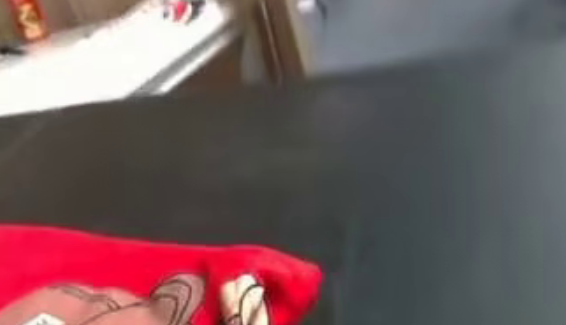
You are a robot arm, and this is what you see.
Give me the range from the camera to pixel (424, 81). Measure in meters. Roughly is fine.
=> 0.41 m
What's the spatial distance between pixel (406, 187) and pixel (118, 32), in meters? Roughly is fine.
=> 0.76 m
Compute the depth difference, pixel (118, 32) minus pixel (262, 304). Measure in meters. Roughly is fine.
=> 0.70 m
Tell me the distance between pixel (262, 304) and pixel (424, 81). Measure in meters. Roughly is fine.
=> 0.22 m
